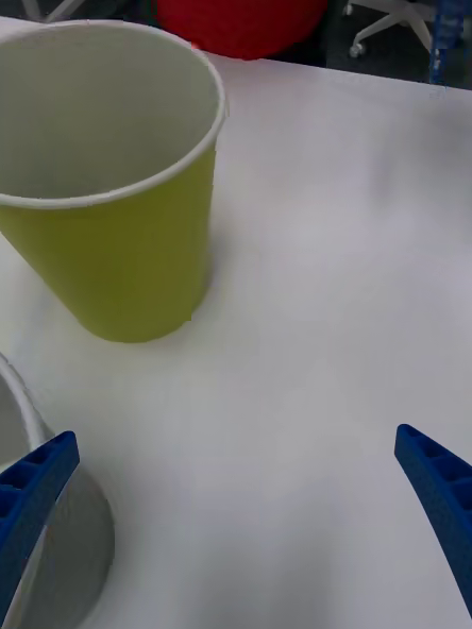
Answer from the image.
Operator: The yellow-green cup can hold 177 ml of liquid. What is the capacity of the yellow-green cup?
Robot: 177 ml
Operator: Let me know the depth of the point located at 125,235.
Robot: about 28.1 cm
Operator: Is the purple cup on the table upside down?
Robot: There's no purple cup; the coloured one is yellow-green, and it stands upright with its open end up.
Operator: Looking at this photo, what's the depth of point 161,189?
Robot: about 26.0 cm
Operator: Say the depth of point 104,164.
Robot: about 43.1 cm
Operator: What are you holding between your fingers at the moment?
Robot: Nothing, the space between my fingers is empty.
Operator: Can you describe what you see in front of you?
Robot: I see a white tabletop with a yellow-green cup standing at the upper left and part of a grey-white cup at the lower left. Two blue gripper fingers reach in from the left and right edges. Beyond the table there is something red, along with the white base of a wheeled chair on a dark floor.
